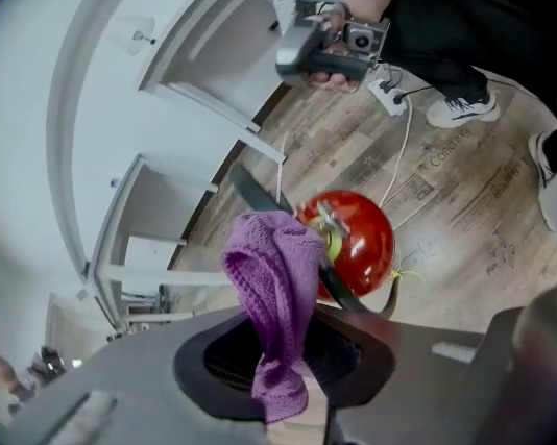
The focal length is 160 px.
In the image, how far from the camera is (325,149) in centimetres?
64.3

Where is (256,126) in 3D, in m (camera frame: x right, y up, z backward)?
(-0.163, 0.708, -1.061)

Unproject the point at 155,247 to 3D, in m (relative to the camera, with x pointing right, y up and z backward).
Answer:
(-1.494, -0.296, -1.626)

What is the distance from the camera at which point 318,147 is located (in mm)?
673

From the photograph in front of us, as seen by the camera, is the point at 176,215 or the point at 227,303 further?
the point at 176,215

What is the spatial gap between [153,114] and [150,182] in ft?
1.813

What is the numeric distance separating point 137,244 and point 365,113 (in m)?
2.308

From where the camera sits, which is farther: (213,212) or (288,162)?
(213,212)

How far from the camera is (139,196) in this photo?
109.4 centimetres

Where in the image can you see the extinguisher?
(367, 243)

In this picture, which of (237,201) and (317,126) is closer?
(317,126)

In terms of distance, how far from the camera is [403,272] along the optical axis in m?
0.368

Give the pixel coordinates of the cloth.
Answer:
[276, 276]

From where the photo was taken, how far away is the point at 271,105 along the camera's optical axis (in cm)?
100.9

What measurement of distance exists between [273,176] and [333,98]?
0.520 metres

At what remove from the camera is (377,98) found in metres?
0.505

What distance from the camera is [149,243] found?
1.534 meters

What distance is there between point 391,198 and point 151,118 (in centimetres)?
135.9

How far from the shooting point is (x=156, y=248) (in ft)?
5.417
